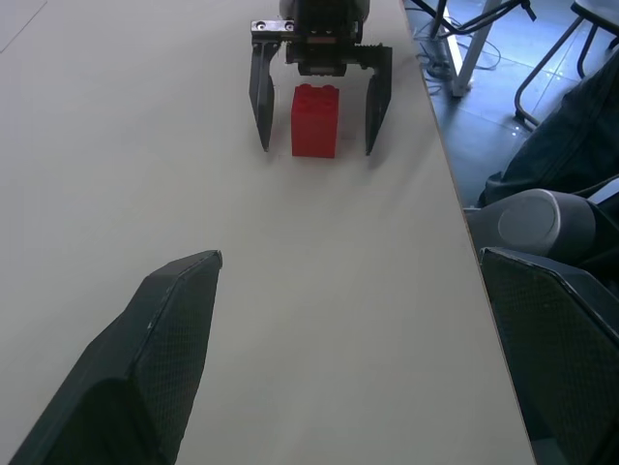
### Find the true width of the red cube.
3.2 cm.

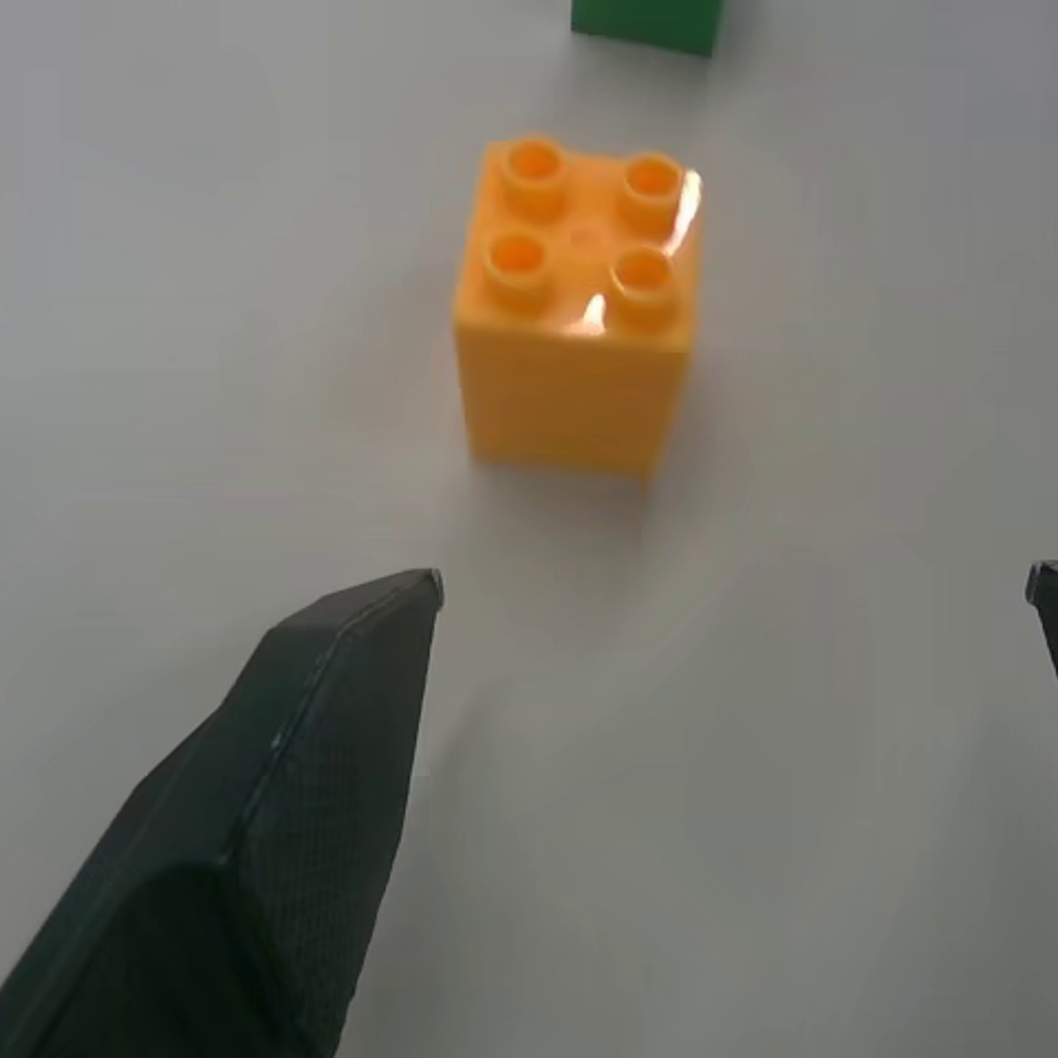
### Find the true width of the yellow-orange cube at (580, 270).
3.0 cm.

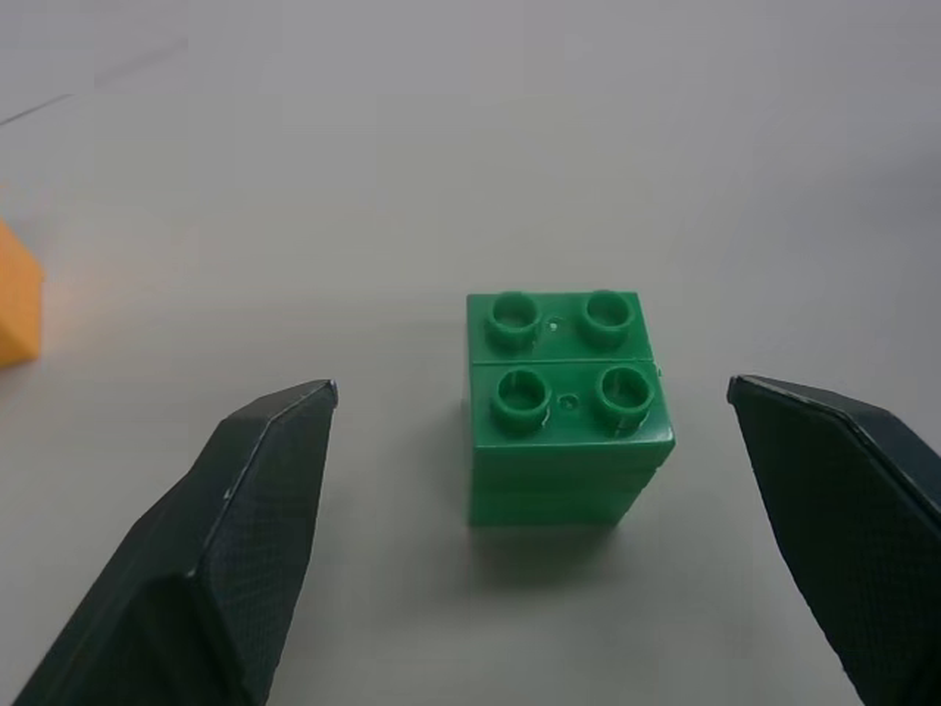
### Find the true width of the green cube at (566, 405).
3.1 cm.

